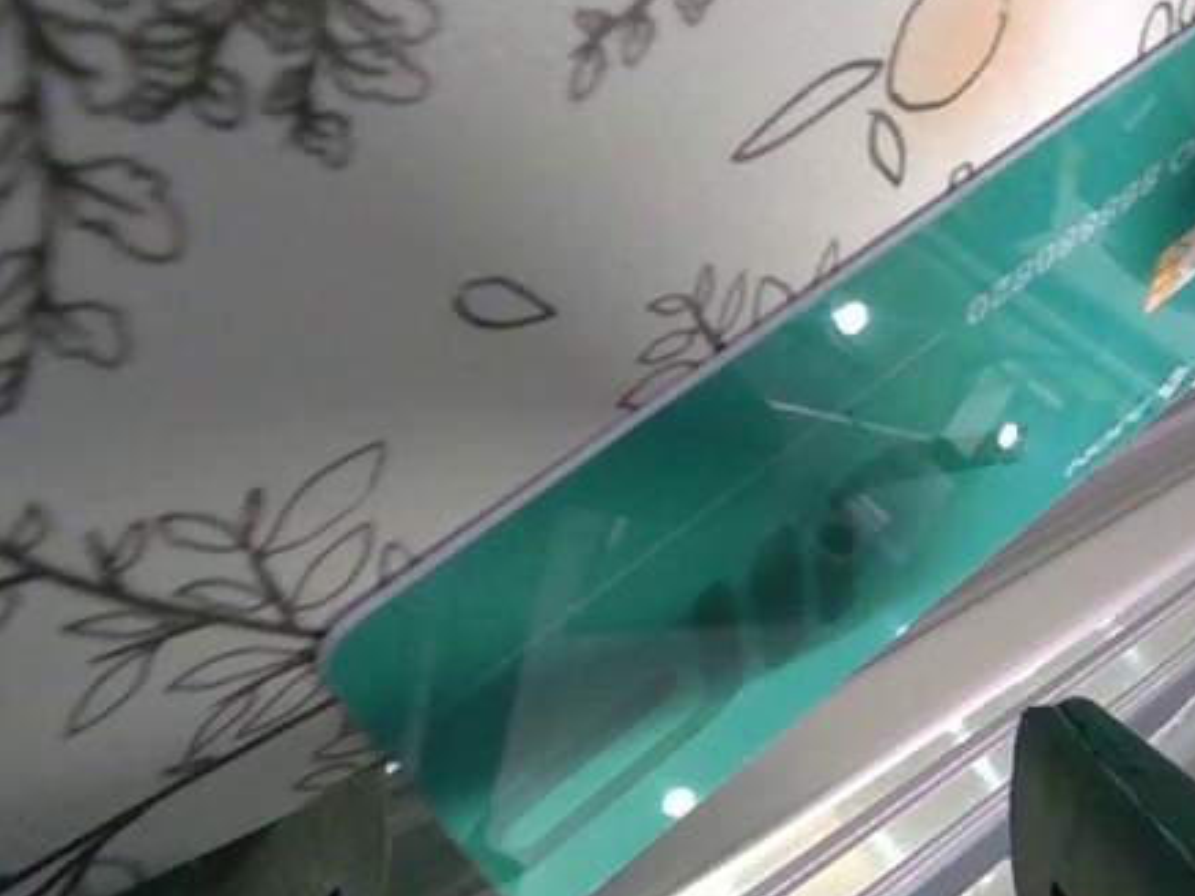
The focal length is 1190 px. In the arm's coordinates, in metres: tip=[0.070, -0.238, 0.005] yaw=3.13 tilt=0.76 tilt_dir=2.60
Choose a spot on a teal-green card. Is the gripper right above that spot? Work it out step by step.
Teal-green card: pixel (623, 628)
Spot straight below the gripper: (698, 752)
Gap right in the picture ≈ -0.005 m
Gap up in the picture ≈ 0.025 m
Picture right, in the arm's axes = (cos(yaw), sin(yaw)) = (cos(3.13), sin(3.13)) = (-1.000, 0.012)
Picture up, in the arm's axes = (-sin(yaw), cos(yaw)) = (-0.012, -1.000)
Move = gap right * picture right + gap up * picture up = -0.005 * (-1.000, 0.012) + 0.025 * (-0.012, -1.000) = (0.005, -0.025) m
Target = tip + move = (0.070, -0.238) + (0.005, -0.025) = (0.075, -0.263) m
Length of the move = sqrt(0.005^2 + (-0.025)^2) = 0.025 m
Lined up (within 0.02 m)? 0.025 >= 0.02, so no
